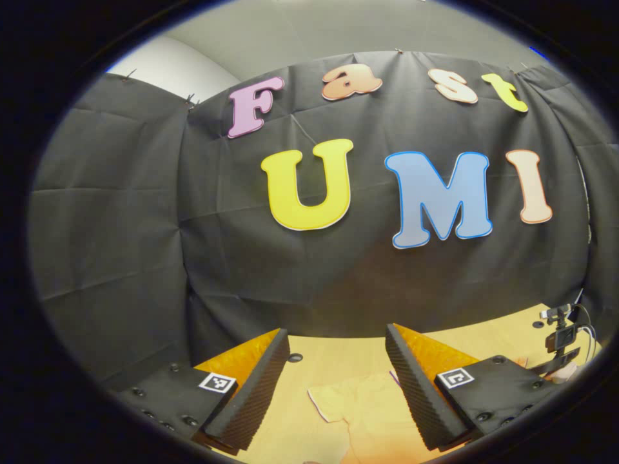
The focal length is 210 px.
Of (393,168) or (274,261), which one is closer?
(393,168)

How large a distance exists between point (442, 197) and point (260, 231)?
2.124 feet

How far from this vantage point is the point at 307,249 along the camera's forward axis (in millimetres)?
699

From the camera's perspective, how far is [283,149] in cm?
71.8

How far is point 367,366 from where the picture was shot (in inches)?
18.94

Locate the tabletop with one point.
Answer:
[501, 338]

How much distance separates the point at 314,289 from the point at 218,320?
568 millimetres

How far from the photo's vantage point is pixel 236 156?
78.6 centimetres

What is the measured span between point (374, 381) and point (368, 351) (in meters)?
0.16

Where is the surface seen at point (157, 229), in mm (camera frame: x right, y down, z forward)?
(-730, -20, 786)

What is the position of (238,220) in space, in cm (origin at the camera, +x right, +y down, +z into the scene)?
(-28.5, -5.1, 78.8)

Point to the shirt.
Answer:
(365, 412)

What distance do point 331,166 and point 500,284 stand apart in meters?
0.78

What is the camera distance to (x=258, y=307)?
30.65 inches

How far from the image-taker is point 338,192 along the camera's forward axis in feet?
2.16

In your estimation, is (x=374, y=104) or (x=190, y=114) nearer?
(x=374, y=104)

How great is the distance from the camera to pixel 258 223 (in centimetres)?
75.8

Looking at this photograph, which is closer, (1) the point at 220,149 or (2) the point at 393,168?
(2) the point at 393,168

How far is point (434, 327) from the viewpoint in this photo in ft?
1.85
